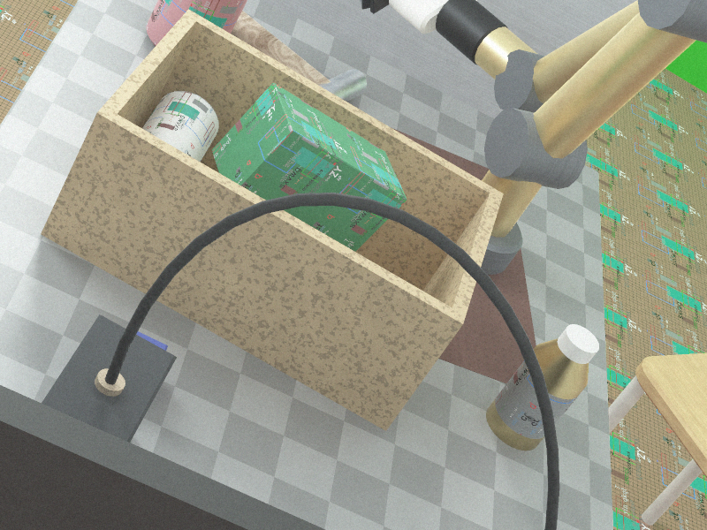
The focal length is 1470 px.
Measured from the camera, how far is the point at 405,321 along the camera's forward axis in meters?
1.07

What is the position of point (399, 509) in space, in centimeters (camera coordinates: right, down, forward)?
(3.3, 17.7, 106.8)

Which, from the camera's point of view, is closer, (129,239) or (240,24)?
(129,239)

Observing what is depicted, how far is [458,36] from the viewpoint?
1.48 m

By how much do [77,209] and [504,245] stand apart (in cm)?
42.2

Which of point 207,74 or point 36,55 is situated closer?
point 207,74

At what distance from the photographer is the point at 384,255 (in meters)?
1.27

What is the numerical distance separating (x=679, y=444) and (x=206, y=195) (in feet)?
7.18

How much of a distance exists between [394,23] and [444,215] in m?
0.57

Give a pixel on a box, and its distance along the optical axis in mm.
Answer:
[308, 162], 1083 mm

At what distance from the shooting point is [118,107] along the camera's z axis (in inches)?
41.54

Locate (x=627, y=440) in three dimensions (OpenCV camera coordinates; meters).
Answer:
(0.554, 0.354, 2.979)

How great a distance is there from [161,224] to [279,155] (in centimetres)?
10.0

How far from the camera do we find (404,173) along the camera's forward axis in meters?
1.22

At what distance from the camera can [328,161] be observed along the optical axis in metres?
1.09

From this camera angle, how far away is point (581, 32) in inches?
67.98

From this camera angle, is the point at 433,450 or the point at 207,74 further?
the point at 207,74

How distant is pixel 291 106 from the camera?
109.4 centimetres
